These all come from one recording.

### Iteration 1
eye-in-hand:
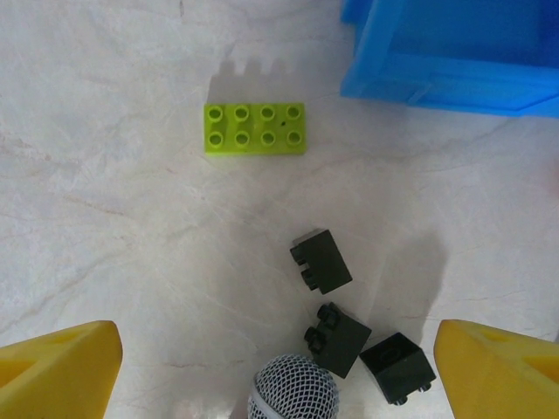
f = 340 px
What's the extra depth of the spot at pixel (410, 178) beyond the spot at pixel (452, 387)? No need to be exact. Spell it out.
fourteen centimetres

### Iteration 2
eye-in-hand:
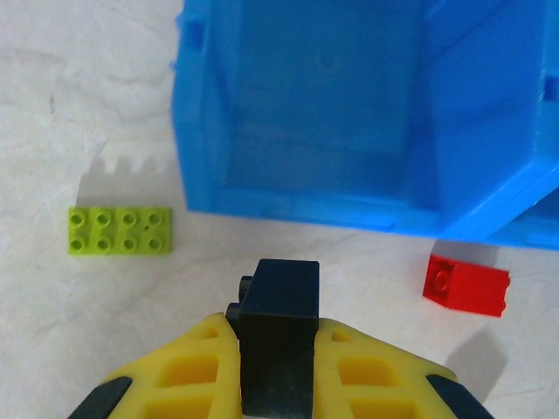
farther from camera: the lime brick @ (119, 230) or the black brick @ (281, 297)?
the lime brick
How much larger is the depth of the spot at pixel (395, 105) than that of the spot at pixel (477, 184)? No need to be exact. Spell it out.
eight centimetres

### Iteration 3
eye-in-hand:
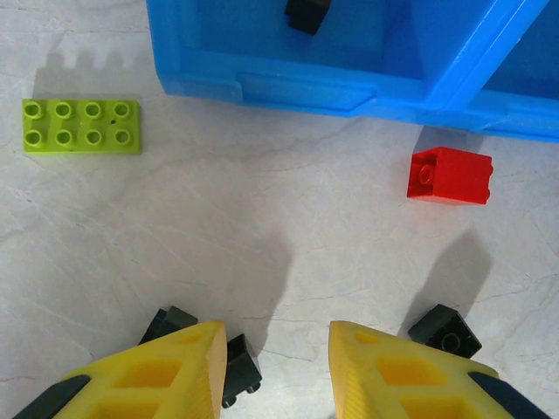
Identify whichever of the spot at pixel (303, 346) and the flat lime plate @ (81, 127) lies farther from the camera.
the spot at pixel (303, 346)
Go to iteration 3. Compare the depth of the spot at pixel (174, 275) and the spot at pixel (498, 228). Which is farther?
the spot at pixel (498, 228)

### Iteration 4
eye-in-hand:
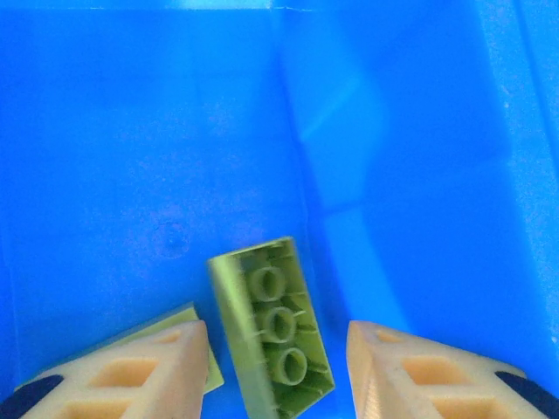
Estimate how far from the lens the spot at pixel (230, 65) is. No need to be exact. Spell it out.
seventeen centimetres
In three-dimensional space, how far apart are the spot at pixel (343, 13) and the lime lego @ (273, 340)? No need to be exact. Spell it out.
eleven centimetres
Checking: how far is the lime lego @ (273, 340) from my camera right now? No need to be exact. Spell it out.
twelve centimetres

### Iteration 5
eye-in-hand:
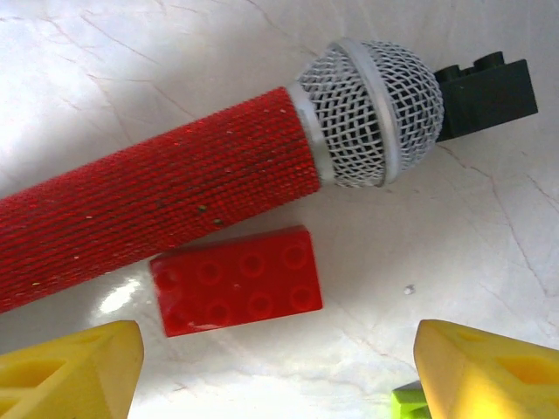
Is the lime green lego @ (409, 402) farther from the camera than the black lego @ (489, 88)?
yes

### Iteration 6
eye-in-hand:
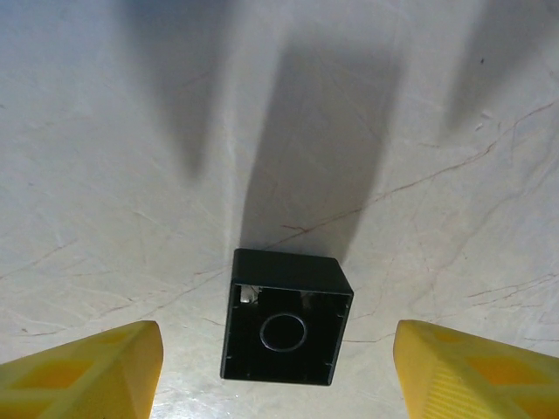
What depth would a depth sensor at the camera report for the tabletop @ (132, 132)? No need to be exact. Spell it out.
nine centimetres
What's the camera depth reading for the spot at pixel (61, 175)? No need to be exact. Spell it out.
ten centimetres
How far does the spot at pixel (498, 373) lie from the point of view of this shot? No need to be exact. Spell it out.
seven centimetres
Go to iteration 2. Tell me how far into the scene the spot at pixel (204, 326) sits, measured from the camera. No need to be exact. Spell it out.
eight centimetres
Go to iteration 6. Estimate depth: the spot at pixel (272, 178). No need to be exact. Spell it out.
ten centimetres
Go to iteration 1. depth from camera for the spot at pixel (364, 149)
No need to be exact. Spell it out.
twenty-three centimetres
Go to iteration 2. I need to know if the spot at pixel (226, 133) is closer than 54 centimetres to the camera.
yes
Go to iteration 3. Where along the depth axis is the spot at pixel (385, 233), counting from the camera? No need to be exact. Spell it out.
twenty-four centimetres
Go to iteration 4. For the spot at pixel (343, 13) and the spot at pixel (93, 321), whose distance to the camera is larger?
the spot at pixel (93, 321)
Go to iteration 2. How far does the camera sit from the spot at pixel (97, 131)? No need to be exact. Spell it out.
twenty-three centimetres
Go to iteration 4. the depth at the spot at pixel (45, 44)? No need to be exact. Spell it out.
fifteen centimetres
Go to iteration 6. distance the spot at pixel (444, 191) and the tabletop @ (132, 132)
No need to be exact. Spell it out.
nine centimetres
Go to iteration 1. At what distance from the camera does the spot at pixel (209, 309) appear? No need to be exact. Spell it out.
twenty-two centimetres
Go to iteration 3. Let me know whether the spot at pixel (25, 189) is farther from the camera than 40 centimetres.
no
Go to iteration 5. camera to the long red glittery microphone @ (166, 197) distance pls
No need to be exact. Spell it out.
eleven centimetres
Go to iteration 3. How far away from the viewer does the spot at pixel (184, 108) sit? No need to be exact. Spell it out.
twenty-two centimetres
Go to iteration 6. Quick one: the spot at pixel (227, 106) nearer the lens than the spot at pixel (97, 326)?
yes
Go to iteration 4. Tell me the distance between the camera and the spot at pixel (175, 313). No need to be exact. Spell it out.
thirteen centimetres
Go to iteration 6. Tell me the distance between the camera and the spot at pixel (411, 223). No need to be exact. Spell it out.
eleven centimetres
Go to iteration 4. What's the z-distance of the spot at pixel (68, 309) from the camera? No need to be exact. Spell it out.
thirteen centimetres
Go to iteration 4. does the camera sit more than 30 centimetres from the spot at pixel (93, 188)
no
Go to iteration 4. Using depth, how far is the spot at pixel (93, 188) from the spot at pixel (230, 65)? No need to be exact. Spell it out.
nine centimetres
